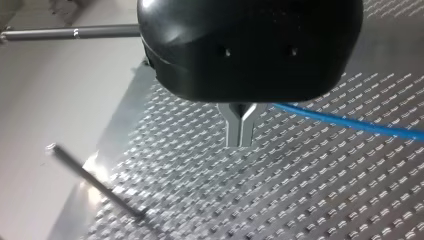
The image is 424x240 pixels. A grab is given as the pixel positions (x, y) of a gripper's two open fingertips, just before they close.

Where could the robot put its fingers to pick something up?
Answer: [[59, 192], [86, 142]]

